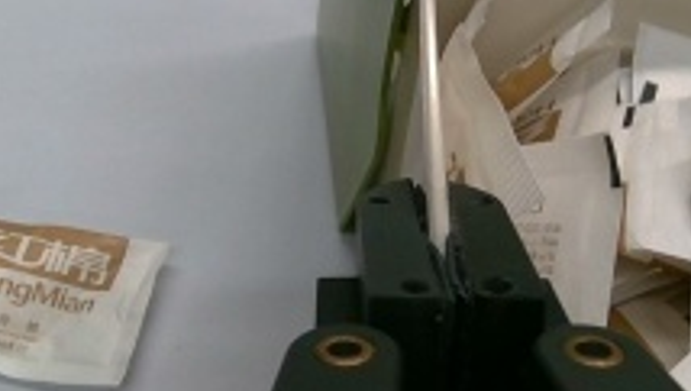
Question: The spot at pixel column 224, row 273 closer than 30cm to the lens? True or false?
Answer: True

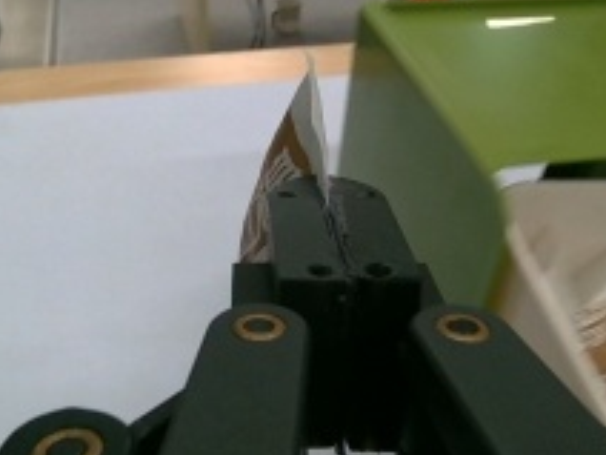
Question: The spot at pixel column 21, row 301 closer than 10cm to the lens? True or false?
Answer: False

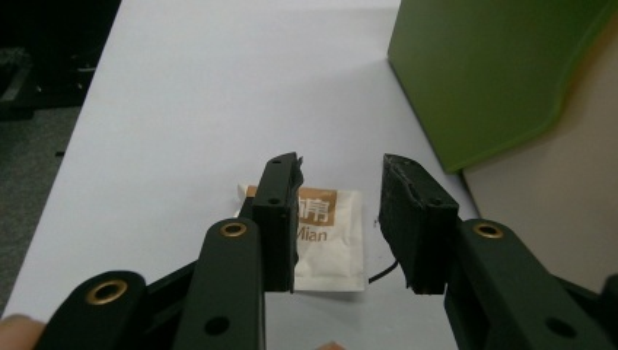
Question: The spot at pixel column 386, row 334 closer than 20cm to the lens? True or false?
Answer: True

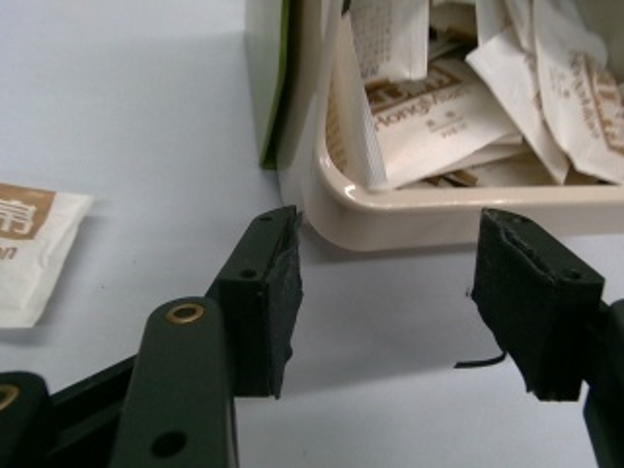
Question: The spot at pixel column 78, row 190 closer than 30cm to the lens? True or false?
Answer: True

